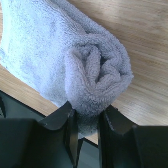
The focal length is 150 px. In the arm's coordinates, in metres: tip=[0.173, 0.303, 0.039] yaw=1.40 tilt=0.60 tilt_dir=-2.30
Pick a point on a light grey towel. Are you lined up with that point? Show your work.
Light grey towel: at (82, 61)
Going straight down, the gripper lands at: (100, 82)
Error right in the picture: about -0.001 m
Error up in the picture: about 0.039 m
Picture right, in the arm's axes = (cos(yaw), sin(yaw)) = (cos(1.40), sin(1.40)) = (0.170, 0.985)
Picture up, in the arm's axes = (-sin(yaw), cos(yaw)) = (-0.985, 0.170)
Move = error right * picture right + error up * picture up = -0.001 * (0.170, 0.985) + 0.039 * (-0.985, 0.170) = (-0.039, 0.006) m
Goal = tip + move = (0.173, 0.303) + (-0.039, 0.006) = (0.134, 0.309) m
Length of the move = sqrt((-0.039)^2 + 0.006^2) = 0.039 m
Lined up (within 0.02 m)? 0.039 >= 0.02, so no
